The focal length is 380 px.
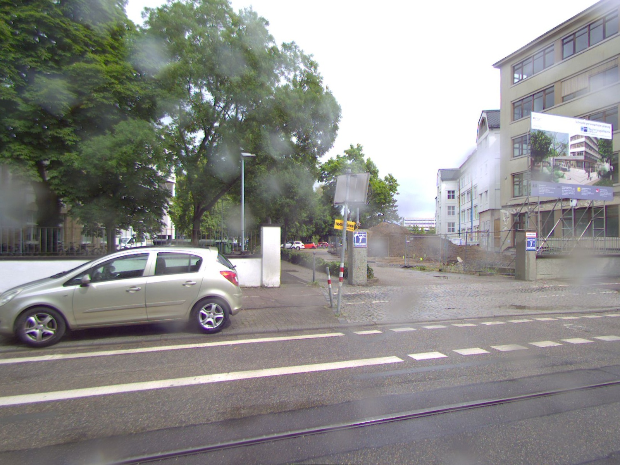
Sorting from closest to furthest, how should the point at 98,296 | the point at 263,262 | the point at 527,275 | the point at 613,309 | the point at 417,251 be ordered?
the point at 98,296
the point at 613,309
the point at 263,262
the point at 527,275
the point at 417,251

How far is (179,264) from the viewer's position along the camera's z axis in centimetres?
657

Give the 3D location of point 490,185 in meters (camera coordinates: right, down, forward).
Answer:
(25.47, -6.33, 53.13)

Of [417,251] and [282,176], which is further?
[417,251]

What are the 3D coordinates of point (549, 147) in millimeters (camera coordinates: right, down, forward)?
(10522, -3559, 16444)

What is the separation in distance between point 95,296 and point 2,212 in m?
25.7

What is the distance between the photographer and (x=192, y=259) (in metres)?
6.66

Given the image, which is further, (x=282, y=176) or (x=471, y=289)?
(x=282, y=176)

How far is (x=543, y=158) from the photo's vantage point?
16.3 m

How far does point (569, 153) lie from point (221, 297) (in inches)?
675

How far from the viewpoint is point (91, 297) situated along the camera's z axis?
6.09 meters

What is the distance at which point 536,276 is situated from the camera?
50.3ft

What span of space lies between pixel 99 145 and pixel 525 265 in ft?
58.7

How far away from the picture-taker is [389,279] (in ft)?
45.2

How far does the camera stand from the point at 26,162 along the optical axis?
16.8 meters

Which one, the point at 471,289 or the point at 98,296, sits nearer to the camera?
the point at 98,296

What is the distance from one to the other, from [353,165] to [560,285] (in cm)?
2916

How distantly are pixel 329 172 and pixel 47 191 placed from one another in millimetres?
26021

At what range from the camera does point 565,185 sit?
16627 millimetres

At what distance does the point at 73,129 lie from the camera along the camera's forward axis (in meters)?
17.9

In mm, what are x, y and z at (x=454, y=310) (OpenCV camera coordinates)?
(3330, 1737, 8679)

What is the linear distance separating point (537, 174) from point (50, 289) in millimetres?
17403

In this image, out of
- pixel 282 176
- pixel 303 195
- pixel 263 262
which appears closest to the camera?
pixel 263 262
